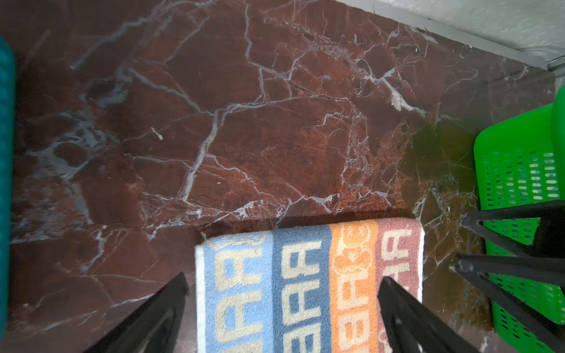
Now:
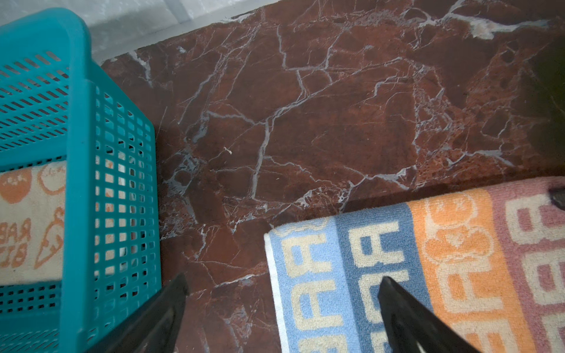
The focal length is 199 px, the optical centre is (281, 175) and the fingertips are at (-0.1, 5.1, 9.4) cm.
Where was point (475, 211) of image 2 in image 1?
[368, 237]
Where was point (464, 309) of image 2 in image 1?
[348, 306]
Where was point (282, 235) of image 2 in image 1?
[217, 248]
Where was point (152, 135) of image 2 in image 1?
[7, 70]
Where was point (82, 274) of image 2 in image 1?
out of view
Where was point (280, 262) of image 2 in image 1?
[210, 276]
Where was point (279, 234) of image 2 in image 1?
[214, 247]
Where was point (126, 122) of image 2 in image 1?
out of view
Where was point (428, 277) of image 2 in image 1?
[332, 284]
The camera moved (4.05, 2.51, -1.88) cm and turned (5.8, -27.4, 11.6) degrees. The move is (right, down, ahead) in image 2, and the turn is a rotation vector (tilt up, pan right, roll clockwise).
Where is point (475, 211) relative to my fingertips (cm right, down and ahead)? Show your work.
Same point in image 1: (368, 237)
Lens distortion: small
Corrected for the turn = (368, 237) rotated by (-5.8, 27.4, -11.6) degrees = (559, 255)
Disparity in x = 559 − 475 = 84 px
Pixels from centre = 559 − 281 = 278 px
Depth = (focal length × move right − pixels from centre × move ahead) ÷ disparity = (199 × 4.05 − 278 × (-1.88)) ÷ 84 = (805.95 − (-522.64)) ÷ 84 = 1328.59 ÷ 84 = 15.8 cm
Right of the camera ≈ 15.4 cm
Down from the camera ≈ 2.7 cm
Offset = (right, down, depth) − fingertips = (15.4, 2.7, 15.8) − (-0.1, 5.1, 9.4) = (15.5, -2.4, 6.4) cm
Would the fingertips close on that exact spot? no
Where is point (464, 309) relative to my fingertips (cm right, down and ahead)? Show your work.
Same point in image 1: (348, 306)
Lens distortion: small
Corrected for the turn = (348, 306) rotated by (-5.8, 27.4, -11.6) degrees = (552, 368)
Disparity in x = 552 − 464 = 88 px
Pixels from centre = 552 − 281 = 271 px
Depth = (focal length × move right − pixels from centre × move ahead) ÷ disparity = (199 × 4.05 − 271 × (-1.88)) ÷ 88 = (805.95 − (-509.48)) ÷ 88 = 1315.43 ÷ 88 = 14.9 cm
Right of the camera ≈ 13.8 cm
Down from the camera ≈ 9.3 cm
Offset = (right, down, depth) − fingertips = (13.8, 9.3, 14.9) − (-0.1, 5.1, 9.4) = (13.9, 4.2, 5.5) cm
Would the fingertips close on that exact spot? no
